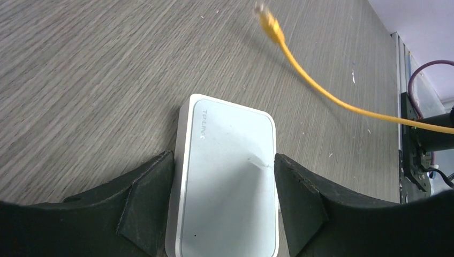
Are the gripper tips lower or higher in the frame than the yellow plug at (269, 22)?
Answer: The gripper tips are lower in the frame.
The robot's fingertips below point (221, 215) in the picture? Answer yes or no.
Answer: No.
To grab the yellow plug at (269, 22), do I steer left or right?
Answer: The yellow plug at (269, 22)? right.
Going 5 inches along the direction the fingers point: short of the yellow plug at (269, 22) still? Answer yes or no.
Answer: yes
